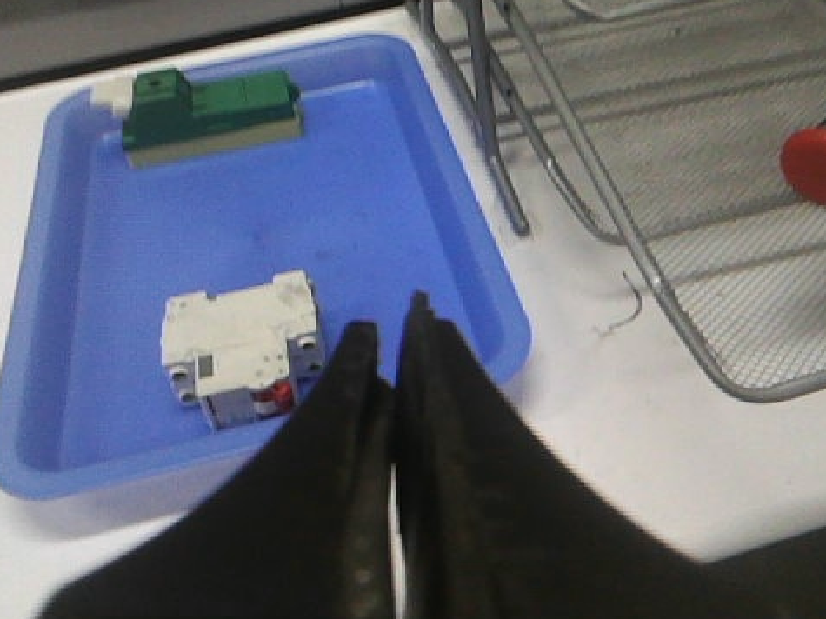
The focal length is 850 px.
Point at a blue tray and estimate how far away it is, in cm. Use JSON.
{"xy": [364, 204], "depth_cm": 53.3}
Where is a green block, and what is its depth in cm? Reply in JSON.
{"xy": [179, 120], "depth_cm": 56.7}
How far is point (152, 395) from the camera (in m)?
0.438
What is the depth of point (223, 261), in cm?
50.8
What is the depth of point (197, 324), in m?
0.425
